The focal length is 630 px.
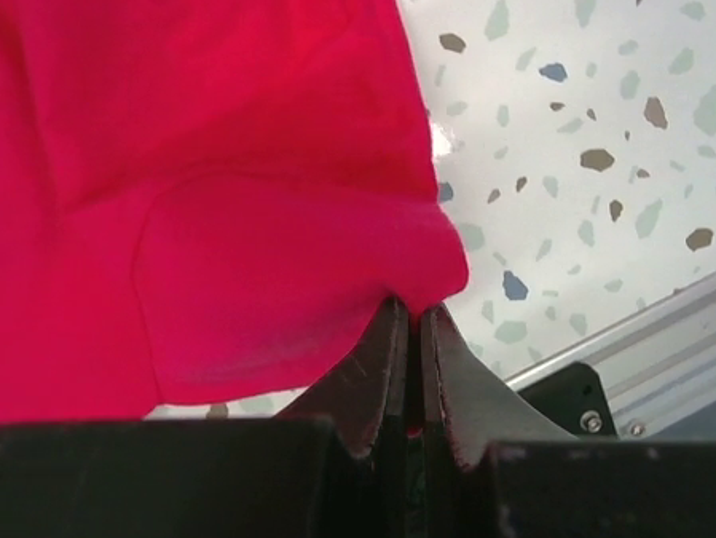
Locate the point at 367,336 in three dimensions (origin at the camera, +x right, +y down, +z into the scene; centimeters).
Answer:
(0.2, 1.2, 11.8)

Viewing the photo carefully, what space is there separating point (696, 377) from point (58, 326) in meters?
0.372

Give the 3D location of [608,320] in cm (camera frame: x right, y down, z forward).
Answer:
(15.3, 3.1, 37.2)

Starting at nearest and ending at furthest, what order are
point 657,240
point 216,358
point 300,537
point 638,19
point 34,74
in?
point 300,537 < point 216,358 < point 34,74 < point 638,19 < point 657,240

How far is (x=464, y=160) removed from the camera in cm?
32.3

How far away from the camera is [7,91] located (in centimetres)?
27.2

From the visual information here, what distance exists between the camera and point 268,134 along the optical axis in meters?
0.282

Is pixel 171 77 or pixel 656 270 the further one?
pixel 656 270

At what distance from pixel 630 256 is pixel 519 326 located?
0.260ft

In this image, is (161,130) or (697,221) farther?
(697,221)

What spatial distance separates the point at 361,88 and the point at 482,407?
0.733 ft

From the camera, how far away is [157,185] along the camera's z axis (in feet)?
0.925

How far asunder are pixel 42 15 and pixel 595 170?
0.903ft

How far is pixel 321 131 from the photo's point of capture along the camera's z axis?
284mm

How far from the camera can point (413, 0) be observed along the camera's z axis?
292 millimetres

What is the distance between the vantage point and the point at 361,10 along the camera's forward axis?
278mm

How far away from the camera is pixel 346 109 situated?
283 mm
